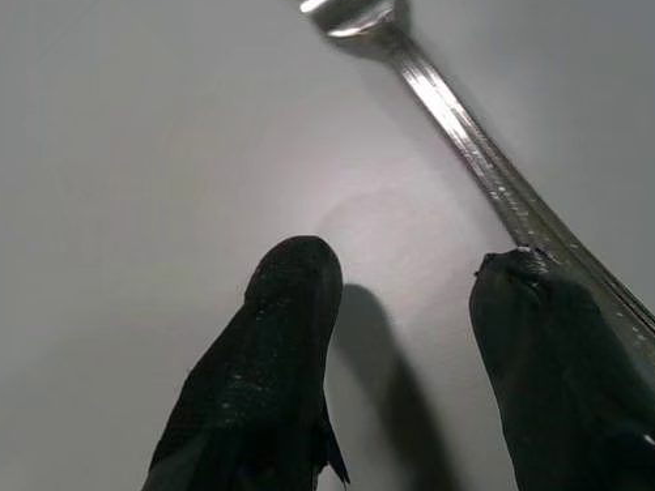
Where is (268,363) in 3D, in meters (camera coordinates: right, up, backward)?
(-0.007, -0.015, -0.067)

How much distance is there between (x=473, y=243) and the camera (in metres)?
0.11

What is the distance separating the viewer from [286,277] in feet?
0.27

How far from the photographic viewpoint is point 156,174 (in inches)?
5.35

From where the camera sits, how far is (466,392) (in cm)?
10.2

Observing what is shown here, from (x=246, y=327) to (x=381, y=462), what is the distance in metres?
0.05

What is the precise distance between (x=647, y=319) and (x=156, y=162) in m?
0.12

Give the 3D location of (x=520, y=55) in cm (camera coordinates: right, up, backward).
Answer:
(4.4, 4.4, -11.7)

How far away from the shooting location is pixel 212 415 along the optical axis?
2.44 inches

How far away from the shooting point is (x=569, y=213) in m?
0.10

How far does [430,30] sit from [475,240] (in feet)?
0.18

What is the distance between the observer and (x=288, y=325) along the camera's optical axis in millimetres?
73

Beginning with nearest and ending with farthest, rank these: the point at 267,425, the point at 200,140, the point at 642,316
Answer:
the point at 267,425 → the point at 642,316 → the point at 200,140

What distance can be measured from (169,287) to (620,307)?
97 mm

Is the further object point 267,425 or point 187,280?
point 187,280

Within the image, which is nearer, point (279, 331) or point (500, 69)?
point (279, 331)

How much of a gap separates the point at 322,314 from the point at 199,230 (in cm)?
5.5

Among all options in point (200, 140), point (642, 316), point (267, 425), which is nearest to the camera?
point (267, 425)

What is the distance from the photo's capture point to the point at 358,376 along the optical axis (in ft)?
0.36

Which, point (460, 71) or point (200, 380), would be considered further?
point (460, 71)

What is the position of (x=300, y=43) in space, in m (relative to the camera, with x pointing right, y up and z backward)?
(-0.007, 0.052, -0.134)

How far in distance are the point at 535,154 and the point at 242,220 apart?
0.223 ft

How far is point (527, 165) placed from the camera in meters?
0.11
